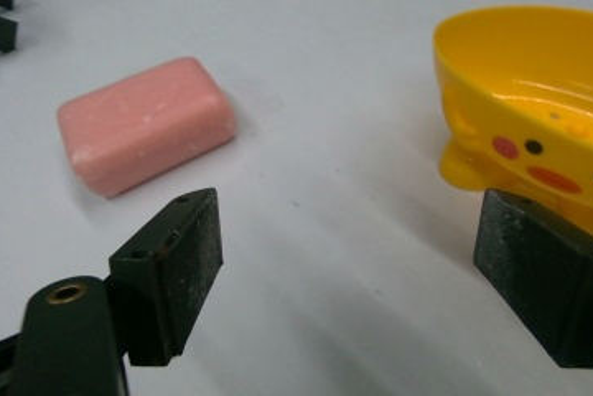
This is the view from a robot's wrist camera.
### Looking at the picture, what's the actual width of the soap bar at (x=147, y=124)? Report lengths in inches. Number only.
2.9

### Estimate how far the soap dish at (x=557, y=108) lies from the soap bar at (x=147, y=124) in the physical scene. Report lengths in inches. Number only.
7.2

